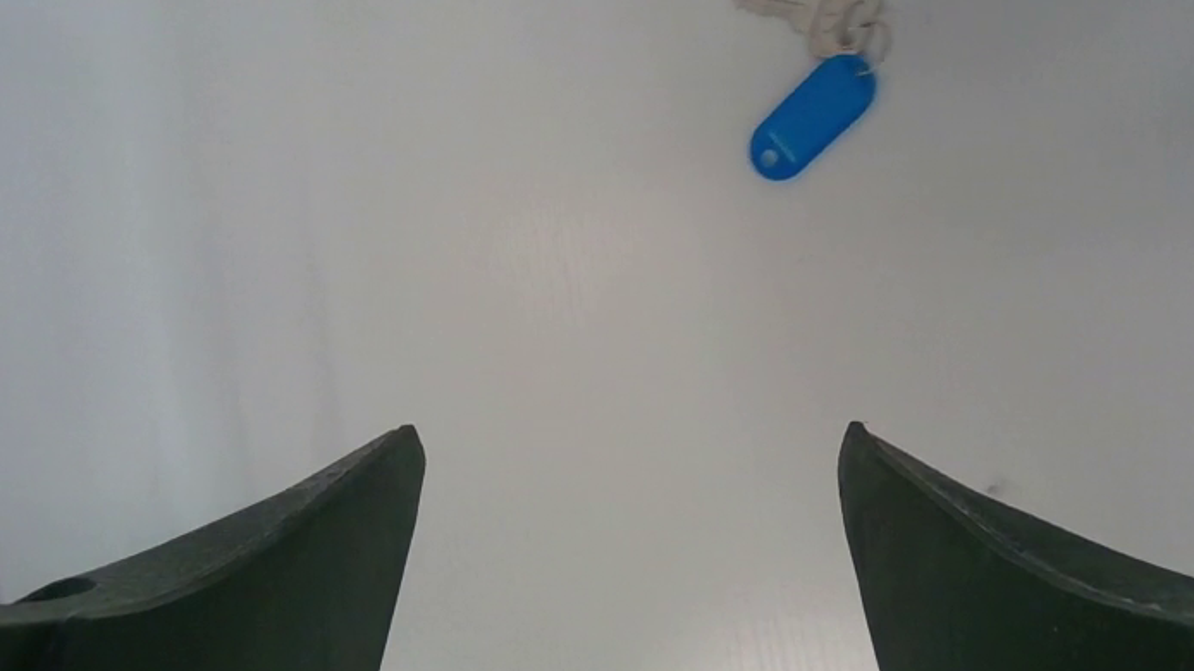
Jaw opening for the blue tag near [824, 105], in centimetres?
2.1cm, roughly.

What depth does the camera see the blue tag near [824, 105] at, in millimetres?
Roughly 242mm from the viewpoint.

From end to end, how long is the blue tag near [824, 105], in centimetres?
Roughly 4.9cm at its longest.

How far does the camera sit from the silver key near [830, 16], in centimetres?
Estimated at 24.6cm.

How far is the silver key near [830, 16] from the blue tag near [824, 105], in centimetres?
They're about 3.2cm apart.

